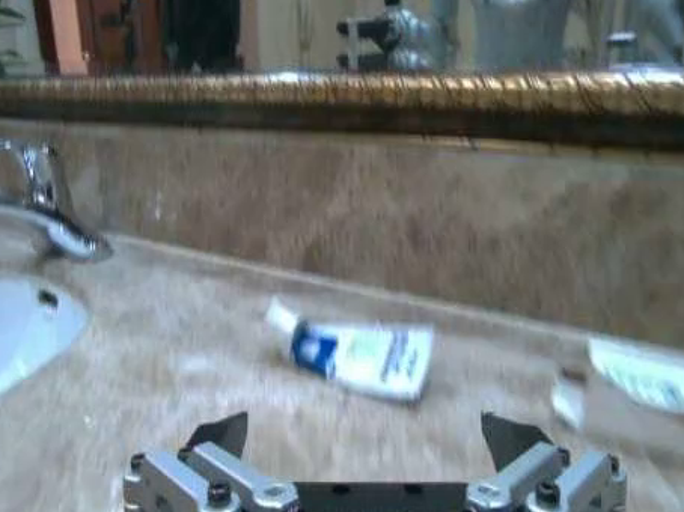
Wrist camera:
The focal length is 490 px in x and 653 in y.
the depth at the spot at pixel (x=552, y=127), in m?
0.43 m
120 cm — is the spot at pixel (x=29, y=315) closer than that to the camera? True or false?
True
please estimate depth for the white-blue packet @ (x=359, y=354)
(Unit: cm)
41 cm
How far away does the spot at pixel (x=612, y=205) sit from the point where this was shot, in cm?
42 cm
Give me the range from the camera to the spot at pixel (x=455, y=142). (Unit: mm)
481 mm
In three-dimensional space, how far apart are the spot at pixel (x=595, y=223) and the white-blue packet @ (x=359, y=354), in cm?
23 cm
